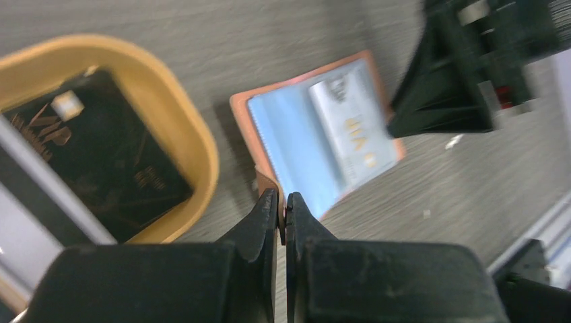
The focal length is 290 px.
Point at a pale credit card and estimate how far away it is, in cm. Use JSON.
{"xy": [345, 104], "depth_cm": 23.2}
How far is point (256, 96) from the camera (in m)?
0.20
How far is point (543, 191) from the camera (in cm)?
40.3
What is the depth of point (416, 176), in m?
0.29
